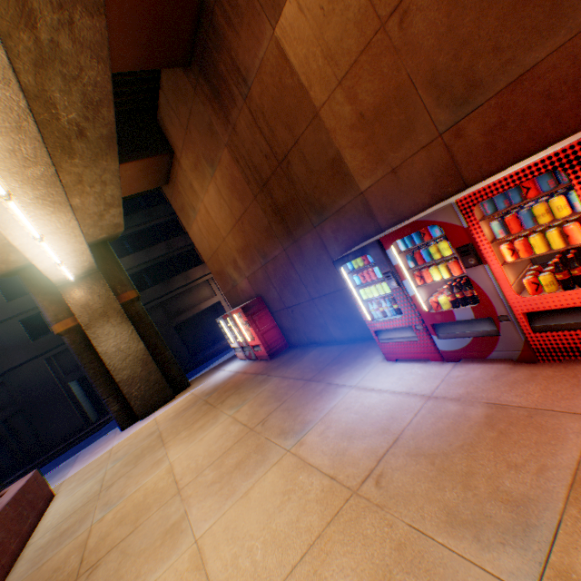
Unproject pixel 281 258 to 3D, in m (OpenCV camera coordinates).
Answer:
(-0.23, -0.87, 7.85)

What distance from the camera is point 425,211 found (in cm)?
405

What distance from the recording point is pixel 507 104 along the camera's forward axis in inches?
121

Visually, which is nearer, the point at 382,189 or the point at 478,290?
the point at 478,290

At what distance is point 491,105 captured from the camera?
125 inches

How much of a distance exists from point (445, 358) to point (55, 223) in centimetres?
912

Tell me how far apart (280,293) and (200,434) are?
425 cm

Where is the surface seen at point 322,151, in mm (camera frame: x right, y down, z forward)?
(575, -2485, 5180)

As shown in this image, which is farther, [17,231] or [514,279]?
[17,231]

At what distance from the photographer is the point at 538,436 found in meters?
2.45

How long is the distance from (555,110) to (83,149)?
8.09m

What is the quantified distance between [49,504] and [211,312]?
2092cm

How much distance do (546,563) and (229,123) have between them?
8123mm

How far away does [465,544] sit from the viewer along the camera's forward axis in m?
2.01

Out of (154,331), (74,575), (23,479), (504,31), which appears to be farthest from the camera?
(154,331)

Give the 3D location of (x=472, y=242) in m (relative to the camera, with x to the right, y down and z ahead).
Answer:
(1.98, -0.52, 3.17)

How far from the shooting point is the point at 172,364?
505 inches

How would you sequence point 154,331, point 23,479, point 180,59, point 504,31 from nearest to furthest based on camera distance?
point 504,31 → point 180,59 → point 23,479 → point 154,331

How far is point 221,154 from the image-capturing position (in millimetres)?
7719

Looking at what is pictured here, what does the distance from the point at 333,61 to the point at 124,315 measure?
458 inches

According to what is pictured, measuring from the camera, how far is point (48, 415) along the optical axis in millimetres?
18781

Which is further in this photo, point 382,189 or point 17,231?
point 17,231

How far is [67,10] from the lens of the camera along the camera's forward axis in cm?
395
